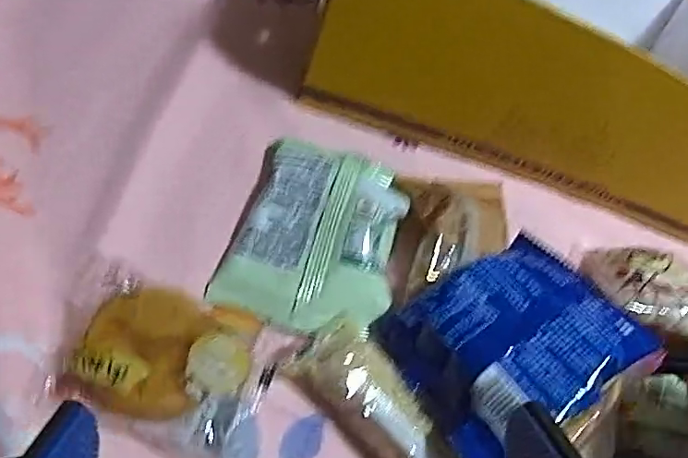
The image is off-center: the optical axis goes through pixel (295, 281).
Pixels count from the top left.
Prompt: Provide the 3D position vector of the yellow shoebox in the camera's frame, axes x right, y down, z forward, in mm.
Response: [99, -111, 256]

